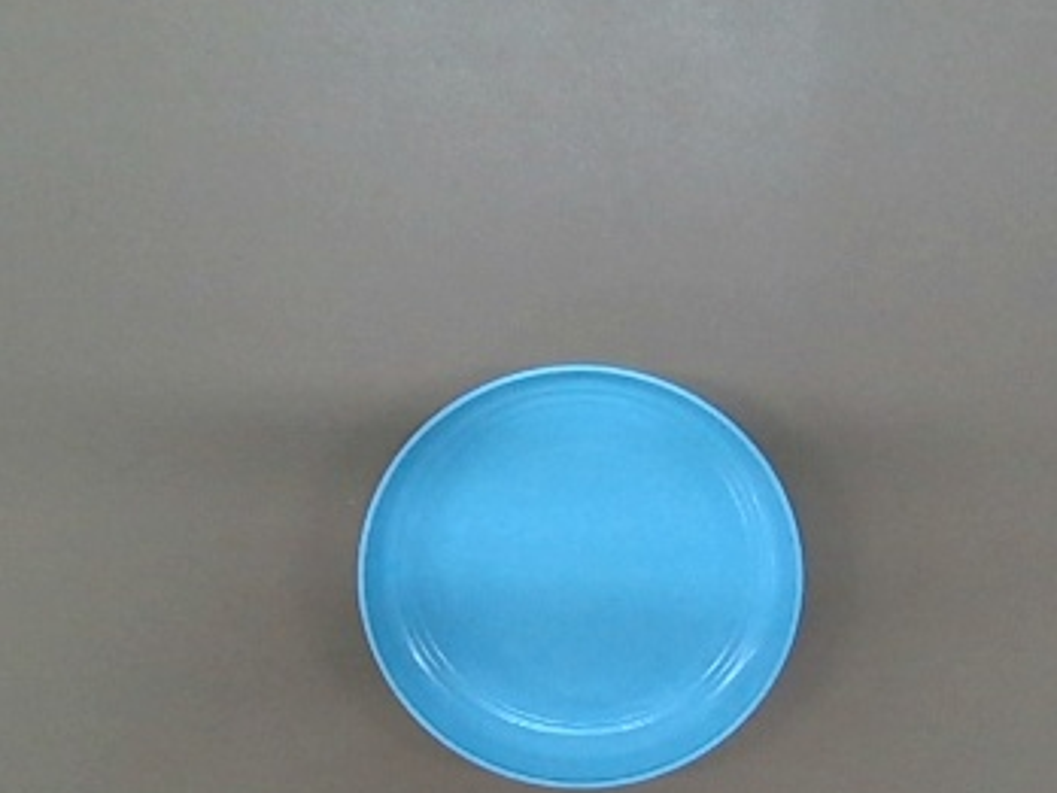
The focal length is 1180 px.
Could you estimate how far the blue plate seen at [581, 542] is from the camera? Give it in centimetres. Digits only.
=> 54.2
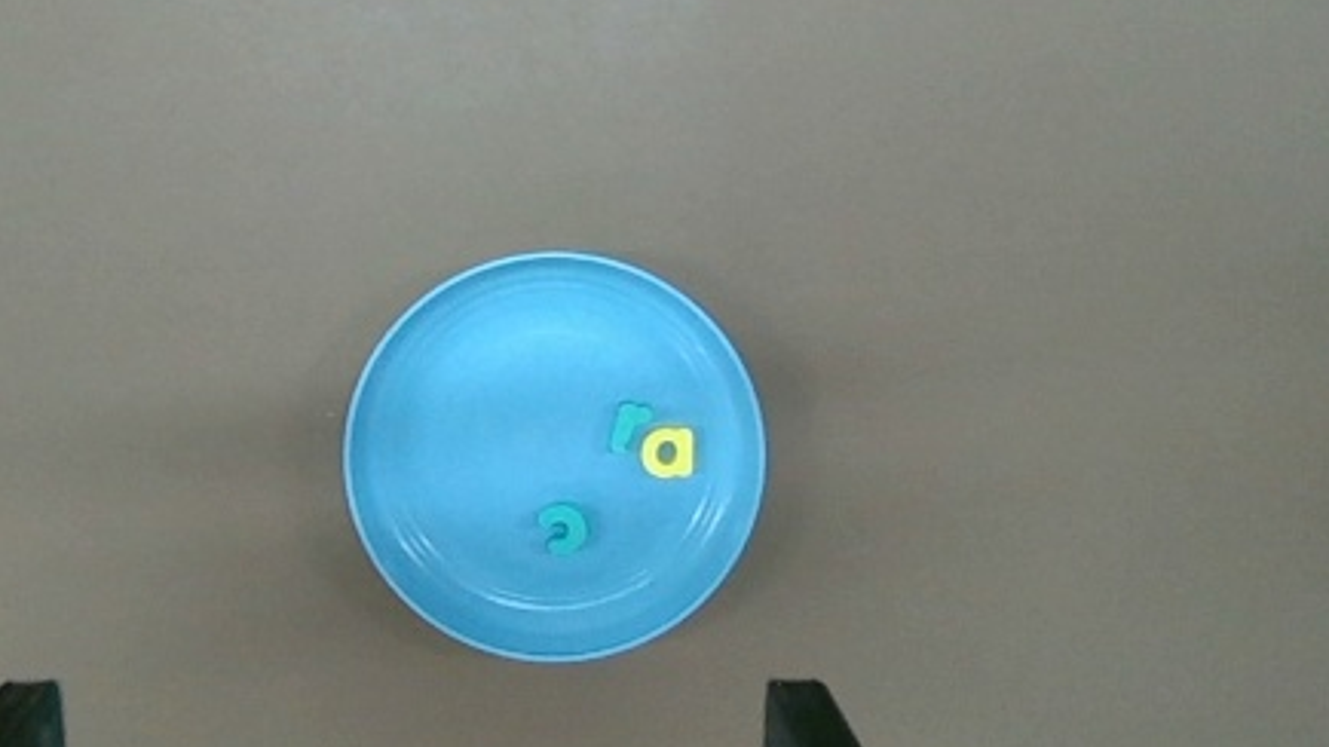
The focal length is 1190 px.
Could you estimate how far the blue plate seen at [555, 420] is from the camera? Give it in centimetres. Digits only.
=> 57.8
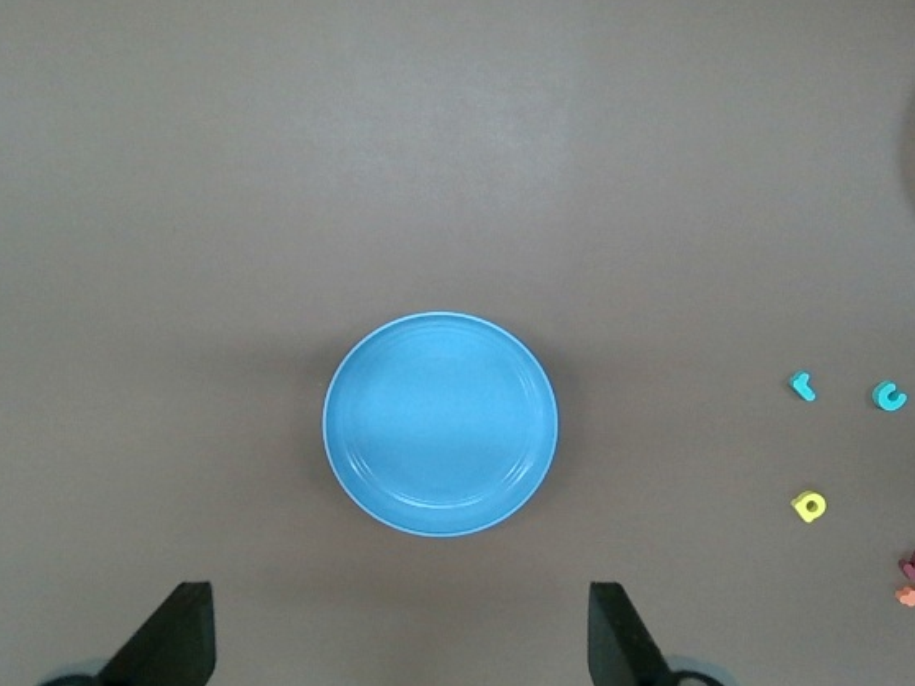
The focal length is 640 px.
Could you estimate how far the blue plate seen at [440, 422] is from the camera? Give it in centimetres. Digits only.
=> 55.6
